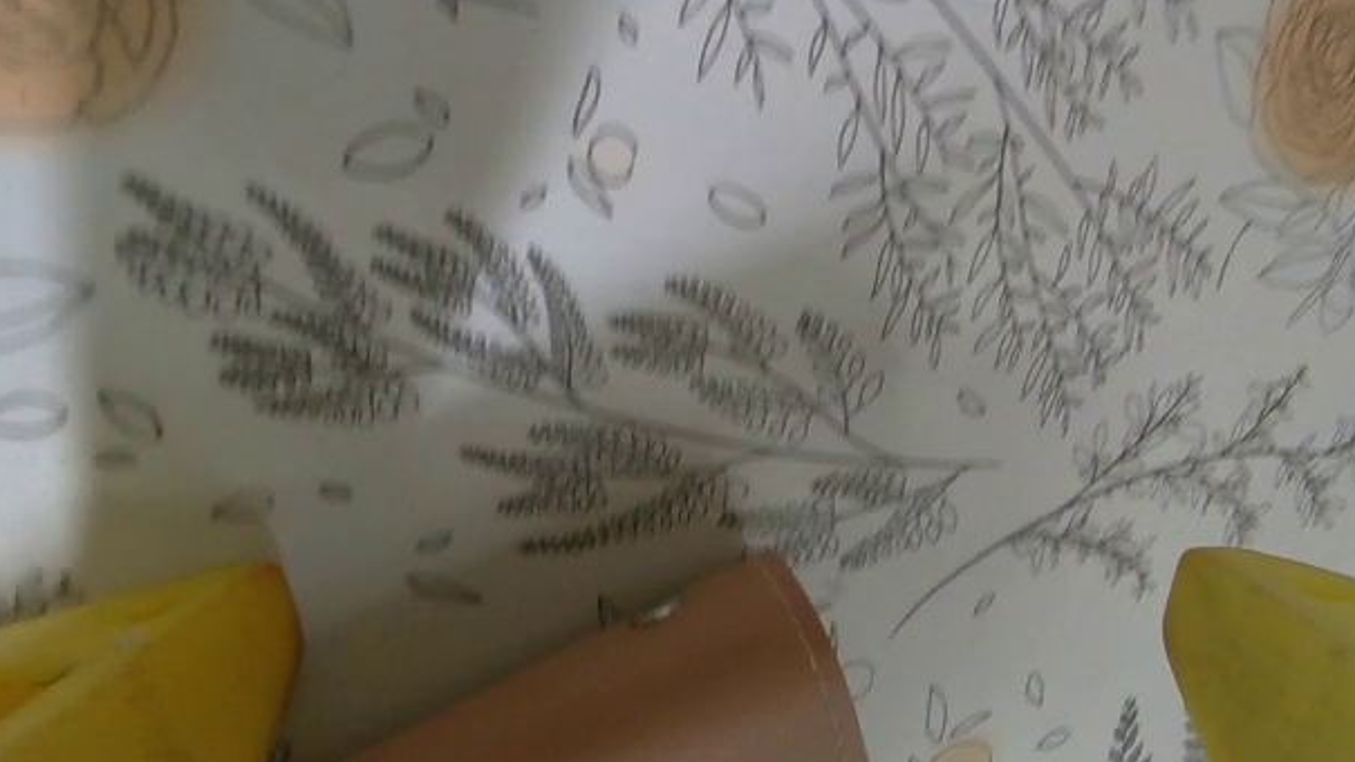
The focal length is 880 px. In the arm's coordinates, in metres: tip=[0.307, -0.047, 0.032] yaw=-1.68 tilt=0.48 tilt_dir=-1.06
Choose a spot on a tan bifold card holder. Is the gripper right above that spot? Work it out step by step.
Tan bifold card holder: pixel (702, 707)
Where the gripper would land: (670, 527)
Offset right in the picture ~ -0.003 m
Offset up in the picture ~ -0.013 m
Picture right, in the arm's axes = (cos(yaw), sin(yaw)) = (cos(-1.68), sin(-1.68)) = (-0.109, -0.994)
Picture up, in the arm's axes = (-sin(yaw), cos(yaw)) = (0.994, -0.109)
Move = offset right * picture right + offset up * picture up = -0.003 * (-0.109, -0.994) + (-0.013) * (0.994, -0.109) = (-0.013, 0.004) m
Goal = tip + move = (0.307, -0.047) + (-0.013, 0.004) = (0.294, -0.043) m
Length of the move = sqrt((-0.013)**2 + 0.004**2) = 0.014 m
Lined up (within 0.02 m)? 0.014 < 0.02, so yes
